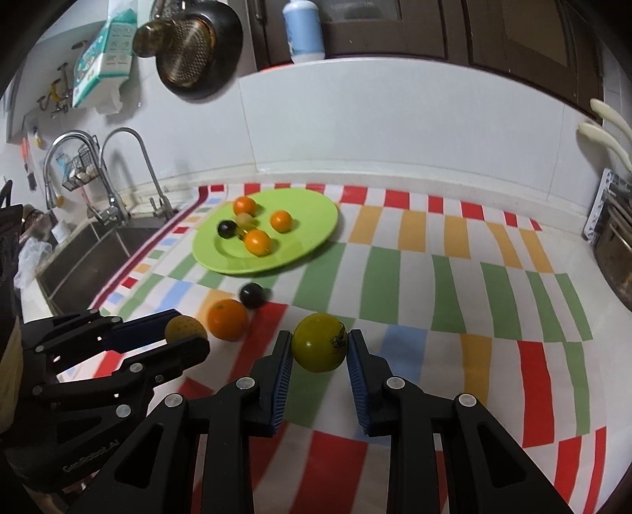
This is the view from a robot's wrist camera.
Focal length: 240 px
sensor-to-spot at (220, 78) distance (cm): 31
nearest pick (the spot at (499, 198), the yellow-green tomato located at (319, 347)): yellow-green tomato located at (319, 347)
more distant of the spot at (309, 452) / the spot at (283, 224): spot at (283, 224)
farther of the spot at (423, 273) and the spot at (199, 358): spot at (423, 273)
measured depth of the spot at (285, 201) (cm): 40
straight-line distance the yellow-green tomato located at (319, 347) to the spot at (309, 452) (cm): 10
